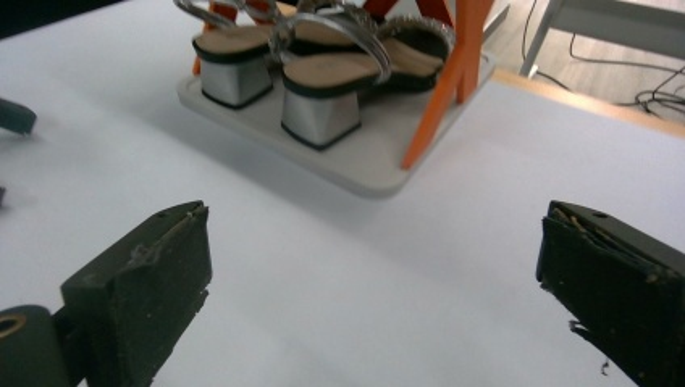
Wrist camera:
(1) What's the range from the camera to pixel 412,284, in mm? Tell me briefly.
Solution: Roughly 210 mm from the viewpoint.
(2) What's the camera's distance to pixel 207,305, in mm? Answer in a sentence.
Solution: That's 199 mm.
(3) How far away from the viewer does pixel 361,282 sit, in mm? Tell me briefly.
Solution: About 210 mm.
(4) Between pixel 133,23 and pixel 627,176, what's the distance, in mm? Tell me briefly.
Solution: Roughly 567 mm in a straight line.
